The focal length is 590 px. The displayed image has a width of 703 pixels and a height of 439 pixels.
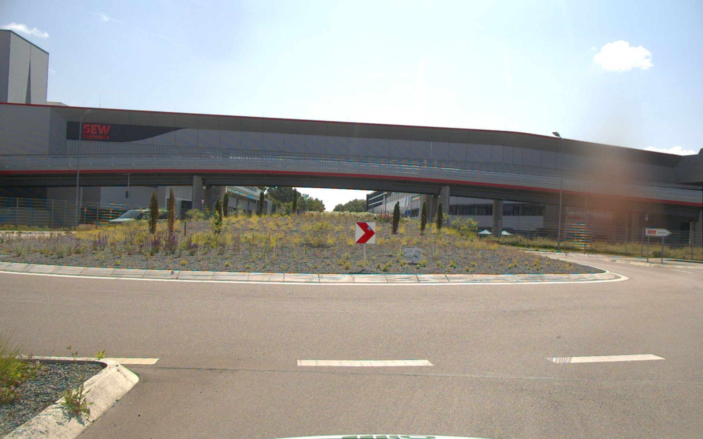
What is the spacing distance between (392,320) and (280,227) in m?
16.8

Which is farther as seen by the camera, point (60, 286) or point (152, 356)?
point (60, 286)

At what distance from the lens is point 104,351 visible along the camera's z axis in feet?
21.2

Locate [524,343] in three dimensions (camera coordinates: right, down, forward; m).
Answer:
(2.12, 1.55, 7.53)

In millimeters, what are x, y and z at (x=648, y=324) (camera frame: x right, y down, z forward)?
(4604, 1638, 9333)

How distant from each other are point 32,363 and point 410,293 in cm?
761

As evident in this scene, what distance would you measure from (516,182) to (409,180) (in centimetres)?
1059

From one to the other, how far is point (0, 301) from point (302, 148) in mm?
61537

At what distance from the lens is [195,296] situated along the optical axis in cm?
1052

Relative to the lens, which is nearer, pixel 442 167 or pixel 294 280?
pixel 294 280

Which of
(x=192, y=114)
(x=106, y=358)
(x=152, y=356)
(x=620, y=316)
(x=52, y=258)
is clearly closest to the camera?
(x=106, y=358)

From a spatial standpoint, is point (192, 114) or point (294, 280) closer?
point (294, 280)

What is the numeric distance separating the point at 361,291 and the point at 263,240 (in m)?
8.55

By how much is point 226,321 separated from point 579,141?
7358 cm

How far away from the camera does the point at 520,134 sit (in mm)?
70710

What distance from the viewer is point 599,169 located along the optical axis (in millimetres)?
78374

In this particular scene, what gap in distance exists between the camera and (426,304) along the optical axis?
10.6 meters

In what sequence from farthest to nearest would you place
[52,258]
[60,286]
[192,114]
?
[192,114]
[52,258]
[60,286]

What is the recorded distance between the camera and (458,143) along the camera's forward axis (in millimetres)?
71287

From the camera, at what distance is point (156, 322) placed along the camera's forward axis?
26.6 ft

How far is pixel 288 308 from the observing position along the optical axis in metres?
9.58

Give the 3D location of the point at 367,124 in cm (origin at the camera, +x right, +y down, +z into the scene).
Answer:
(117, -1020, 6939)

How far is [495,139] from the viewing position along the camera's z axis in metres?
71.0
